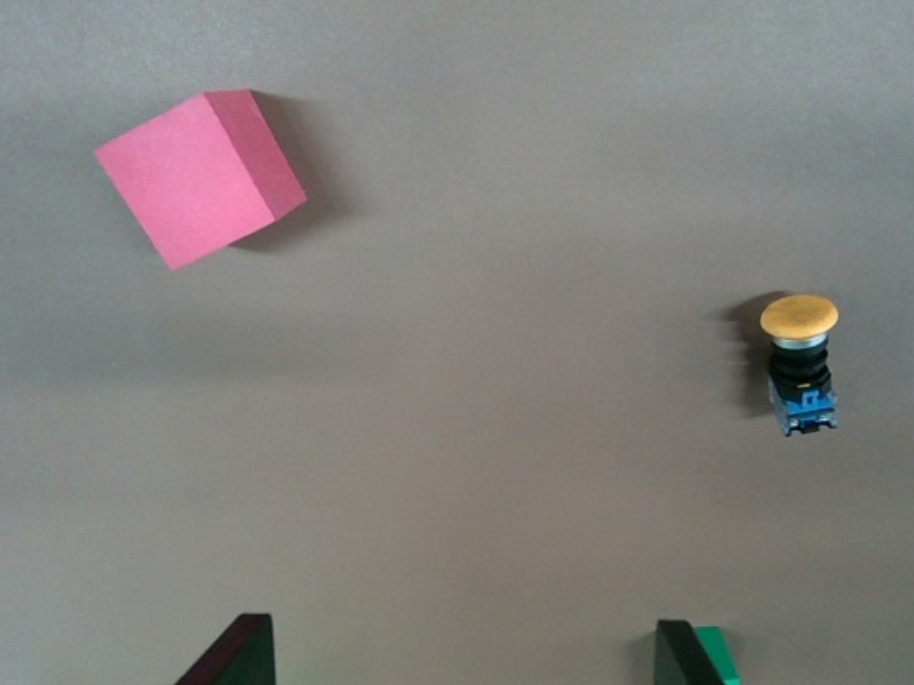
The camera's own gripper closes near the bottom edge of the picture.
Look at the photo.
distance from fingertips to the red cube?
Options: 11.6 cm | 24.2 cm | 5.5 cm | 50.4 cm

24.2 cm

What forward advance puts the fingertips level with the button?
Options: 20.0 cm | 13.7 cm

20.0 cm

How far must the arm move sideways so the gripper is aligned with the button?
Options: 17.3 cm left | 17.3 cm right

17.3 cm right

